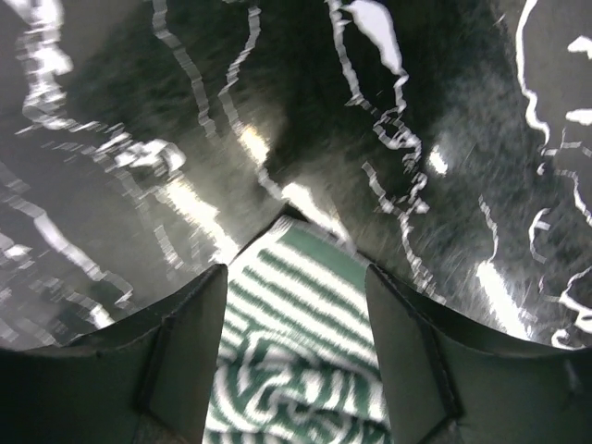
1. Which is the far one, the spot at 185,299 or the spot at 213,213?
the spot at 213,213
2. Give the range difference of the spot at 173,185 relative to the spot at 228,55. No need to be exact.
approx. 0.04 m
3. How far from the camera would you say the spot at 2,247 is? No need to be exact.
approx. 0.22 m
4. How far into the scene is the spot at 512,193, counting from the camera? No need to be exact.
approx. 0.14 m
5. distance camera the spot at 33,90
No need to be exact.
approx. 0.15 m
